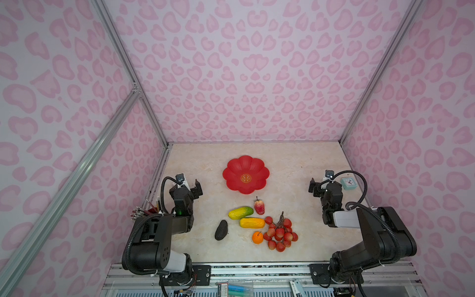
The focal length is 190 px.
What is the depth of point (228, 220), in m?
0.887
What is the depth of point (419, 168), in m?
0.738
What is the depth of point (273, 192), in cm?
100.1
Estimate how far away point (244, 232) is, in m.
0.861
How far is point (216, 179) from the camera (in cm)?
104.8
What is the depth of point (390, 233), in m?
0.428
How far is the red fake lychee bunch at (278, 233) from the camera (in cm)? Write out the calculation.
Opposite edges: (272, 218), (285, 248)
Actual span ≈ 14.1 cm
Apparent span = √((285 − 272)² + (248 − 218)²) = 33 px
Depth = focal length × actual span ÷ apparent span = 190 × 14.1 ÷ 33 = 81.2 cm
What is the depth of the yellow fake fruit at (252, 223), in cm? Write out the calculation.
Opposite edges: (238, 223), (265, 223)
Actual span ≈ 12.5 cm
Apparent span = 265 − 238 = 27 px
Depth = focal length × actual span ÷ apparent span = 190 × 12.5 ÷ 27 = 88.0 cm
